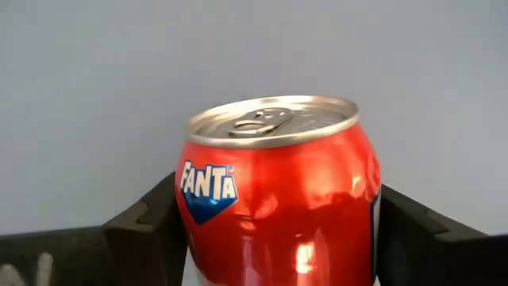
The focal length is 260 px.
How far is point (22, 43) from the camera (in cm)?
13.9
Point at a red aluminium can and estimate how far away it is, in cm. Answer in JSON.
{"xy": [278, 183], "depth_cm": 6.7}
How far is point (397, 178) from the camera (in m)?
0.185
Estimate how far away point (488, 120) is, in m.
0.205
